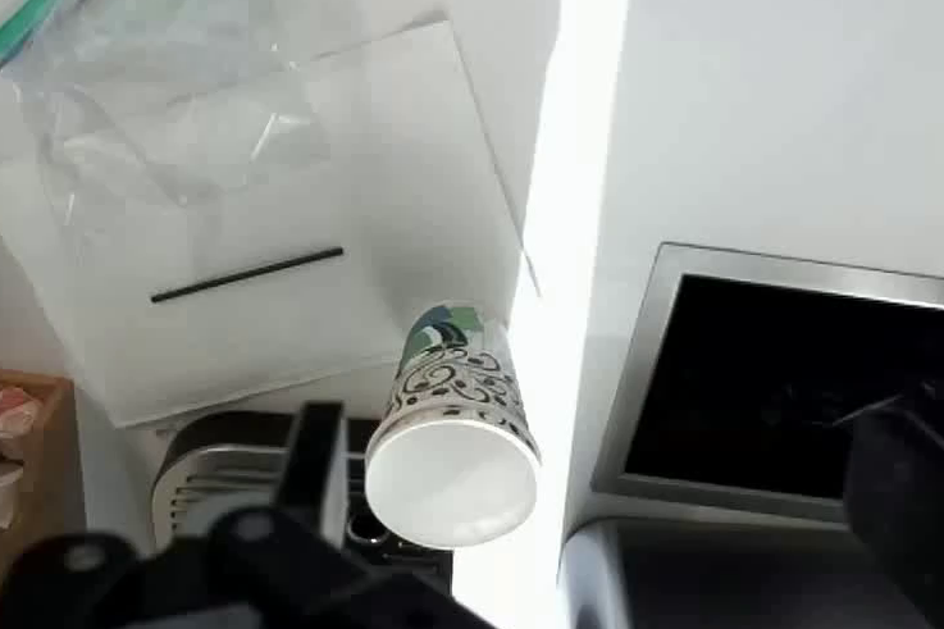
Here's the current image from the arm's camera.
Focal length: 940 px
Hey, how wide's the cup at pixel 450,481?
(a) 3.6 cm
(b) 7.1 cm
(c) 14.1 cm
b

